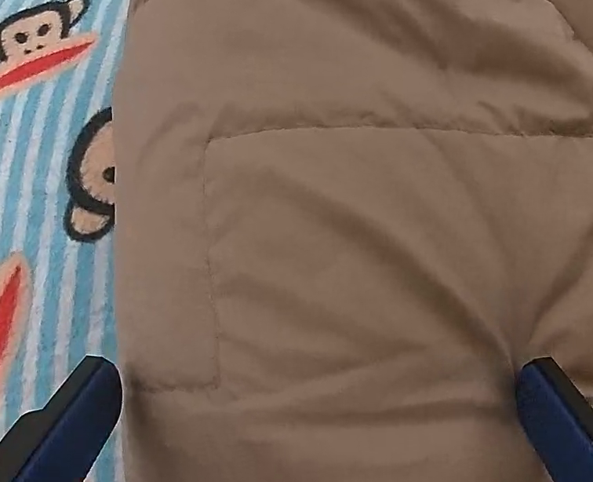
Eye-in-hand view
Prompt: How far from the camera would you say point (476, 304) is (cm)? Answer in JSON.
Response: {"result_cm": 9.9}

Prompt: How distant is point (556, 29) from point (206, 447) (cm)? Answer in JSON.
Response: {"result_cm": 14.5}

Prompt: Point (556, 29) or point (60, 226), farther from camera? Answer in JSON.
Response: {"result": "point (60, 226)"}

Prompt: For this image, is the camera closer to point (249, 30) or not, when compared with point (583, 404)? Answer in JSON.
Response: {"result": false}

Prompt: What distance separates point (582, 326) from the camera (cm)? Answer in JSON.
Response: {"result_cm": 10.1}

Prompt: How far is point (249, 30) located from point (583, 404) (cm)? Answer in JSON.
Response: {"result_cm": 11.9}

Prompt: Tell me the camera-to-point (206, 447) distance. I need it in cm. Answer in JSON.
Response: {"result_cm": 9.3}

